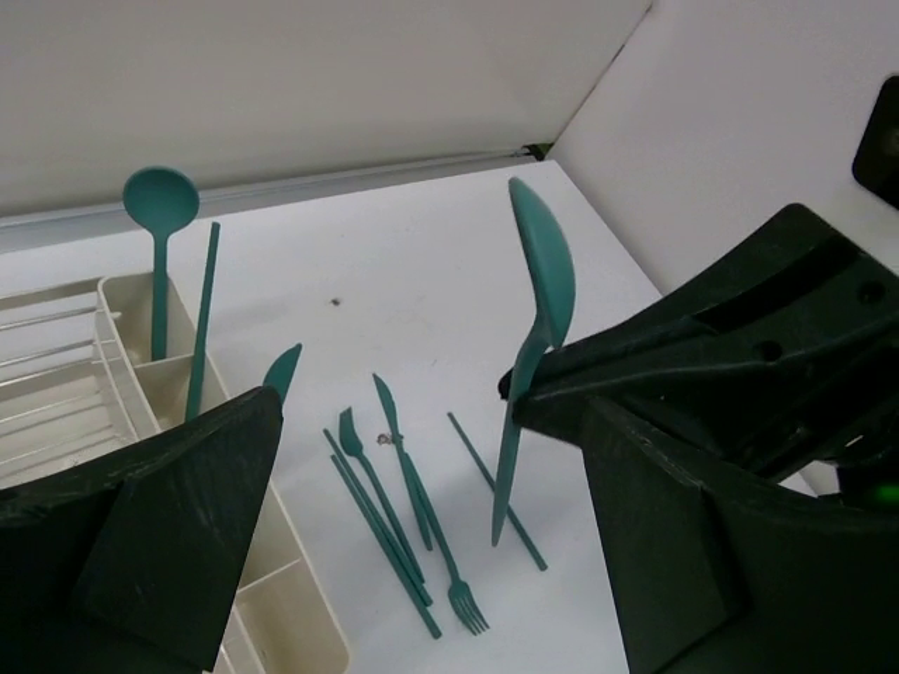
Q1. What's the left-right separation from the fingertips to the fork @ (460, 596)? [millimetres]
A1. right by 15 millimetres

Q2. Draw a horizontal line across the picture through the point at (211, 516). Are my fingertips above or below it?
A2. above

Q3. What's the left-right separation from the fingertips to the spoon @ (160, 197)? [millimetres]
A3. left by 170 millimetres

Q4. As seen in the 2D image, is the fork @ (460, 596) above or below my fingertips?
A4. below

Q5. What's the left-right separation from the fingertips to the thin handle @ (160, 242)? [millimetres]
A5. left by 177 millimetres

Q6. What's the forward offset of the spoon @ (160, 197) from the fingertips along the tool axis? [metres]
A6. 0.194 metres

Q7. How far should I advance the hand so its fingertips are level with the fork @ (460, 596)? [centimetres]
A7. 5.9 centimetres

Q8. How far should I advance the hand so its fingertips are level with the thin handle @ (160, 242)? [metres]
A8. 0.184 metres

